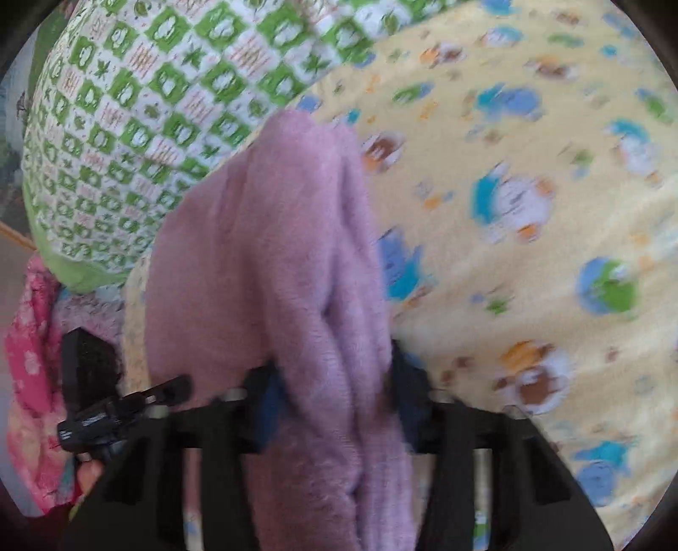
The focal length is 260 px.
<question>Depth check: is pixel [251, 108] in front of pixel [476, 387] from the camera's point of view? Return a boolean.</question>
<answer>False</answer>
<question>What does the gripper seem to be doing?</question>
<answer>Handling or folding a pinkish-purple cloth on a bed</answer>
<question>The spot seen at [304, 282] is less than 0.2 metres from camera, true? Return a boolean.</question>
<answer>True</answer>
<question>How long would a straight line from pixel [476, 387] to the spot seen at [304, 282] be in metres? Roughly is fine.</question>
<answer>0.08 metres</answer>
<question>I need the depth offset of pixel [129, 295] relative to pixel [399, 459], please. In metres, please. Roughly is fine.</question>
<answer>0.38 metres</answer>
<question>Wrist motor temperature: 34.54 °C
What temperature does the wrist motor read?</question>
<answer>34.54 °C</answer>
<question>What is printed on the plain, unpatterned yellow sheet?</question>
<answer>It isn't plain; it has colourful cartoon animals.</answer>
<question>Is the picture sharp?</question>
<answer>No, it's rather soft and blurry.</answer>
